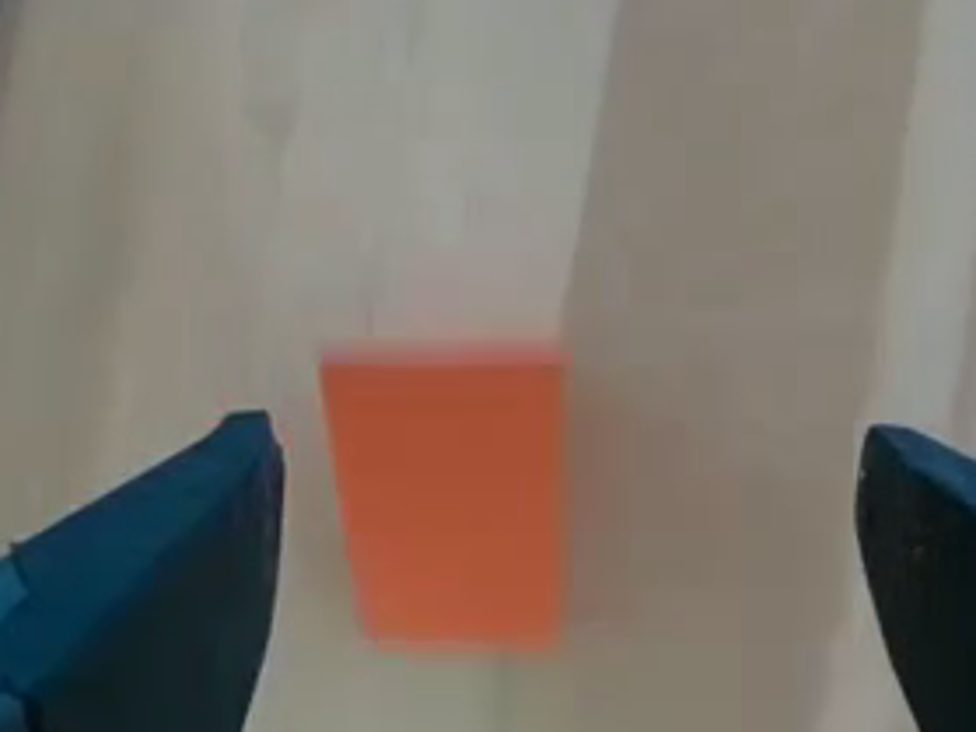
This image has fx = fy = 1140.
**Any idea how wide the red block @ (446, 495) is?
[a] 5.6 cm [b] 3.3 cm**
b

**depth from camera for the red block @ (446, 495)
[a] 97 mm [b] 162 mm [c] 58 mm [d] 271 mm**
b

